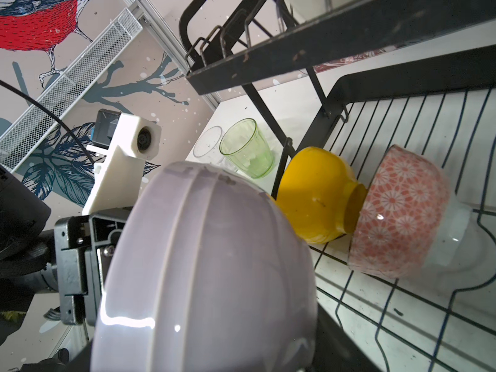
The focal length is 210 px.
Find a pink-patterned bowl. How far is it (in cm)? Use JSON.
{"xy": [401, 214], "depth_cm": 15.0}
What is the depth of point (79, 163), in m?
0.579
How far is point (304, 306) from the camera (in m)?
0.069
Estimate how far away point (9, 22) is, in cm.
46.8
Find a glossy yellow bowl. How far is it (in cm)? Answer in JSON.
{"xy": [320, 198], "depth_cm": 20.8}
